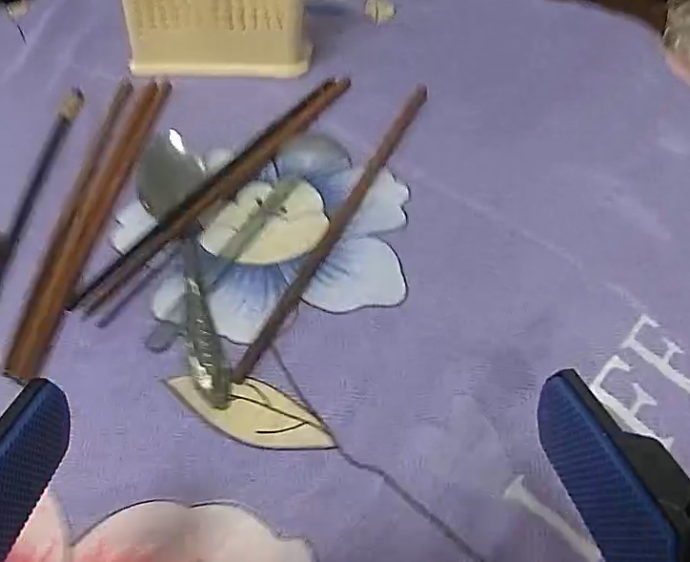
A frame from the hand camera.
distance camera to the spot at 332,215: 0.270 m.
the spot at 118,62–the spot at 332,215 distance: 0.253 m.
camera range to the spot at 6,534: 0.080 m.
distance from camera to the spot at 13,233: 0.252 m.
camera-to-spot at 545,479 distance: 0.166 m.
